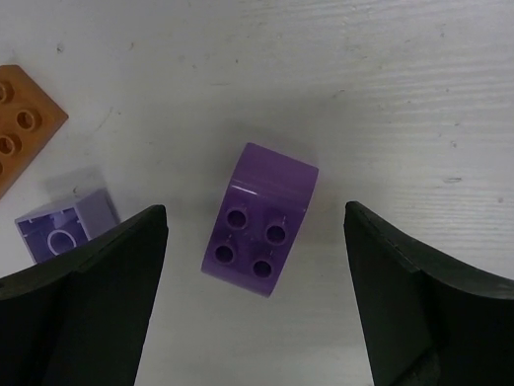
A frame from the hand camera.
Input: How far does the camera sit from the brown lego?
1) 9 centimeters
2) 17 centimeters
3) 31 centimeters
4) 59 centimeters
Output: 2)
Input: how far left-right is the brown lego relative to the hand
1) left 10 centimeters
2) right 10 centimeters
Output: 1)
